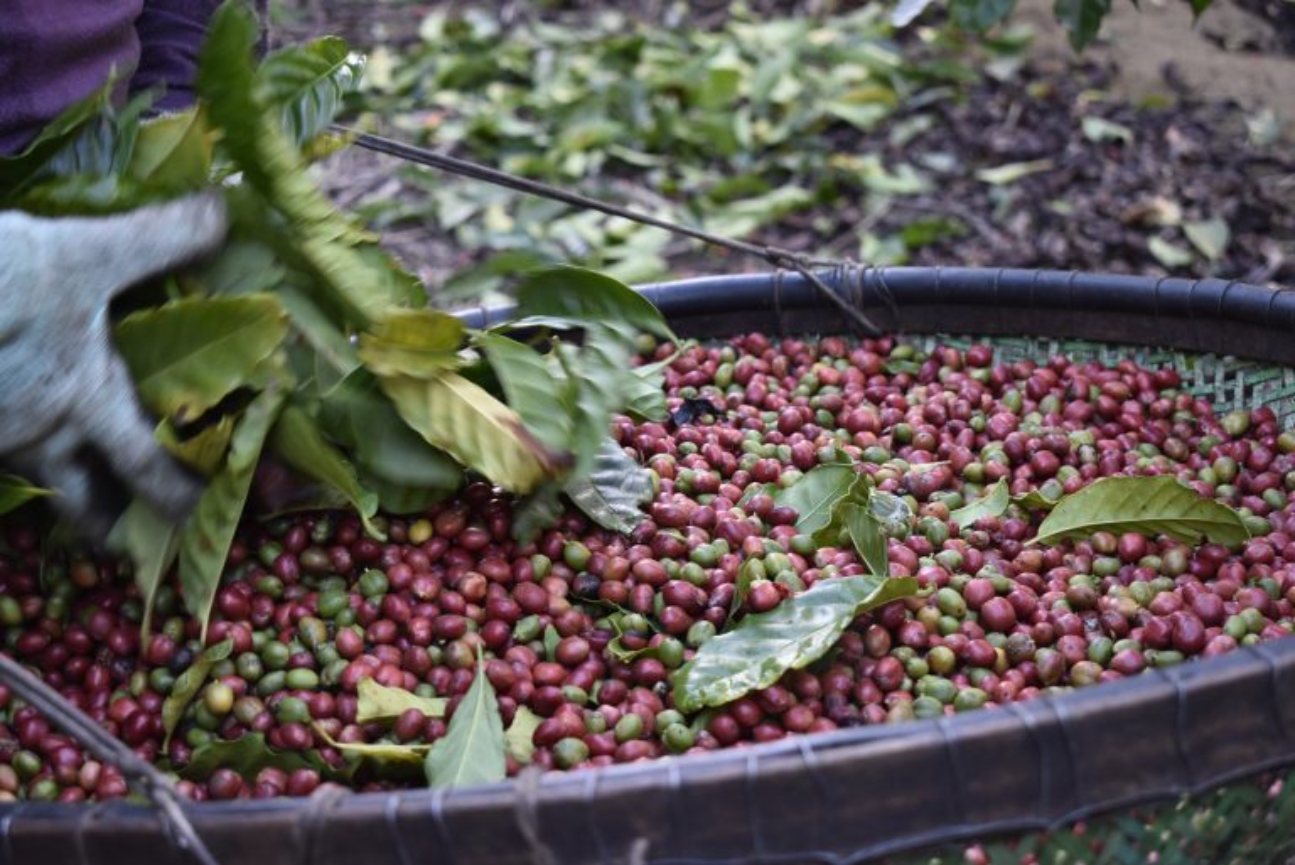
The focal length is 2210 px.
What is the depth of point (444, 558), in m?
0.96
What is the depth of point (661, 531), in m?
0.98
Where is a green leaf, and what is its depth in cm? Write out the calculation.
Pixel: (223, 510)
Edges: (188, 609), (265, 392)
Apparent size = √((265 − 188)² + (609 − 392)²) = 230 px
Physical size ≈ 9.5 cm
Distance = focal length × physical size / apparent size = 2210 × 9.5 / 230 = 91.3 cm
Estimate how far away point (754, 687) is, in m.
0.88
